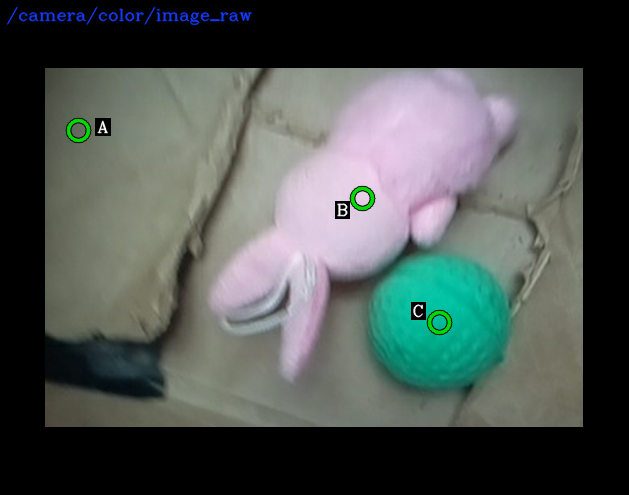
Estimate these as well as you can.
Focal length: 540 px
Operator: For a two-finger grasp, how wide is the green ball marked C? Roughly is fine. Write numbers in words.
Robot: four centimetres
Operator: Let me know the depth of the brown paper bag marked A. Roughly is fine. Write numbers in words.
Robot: eighteen centimetres
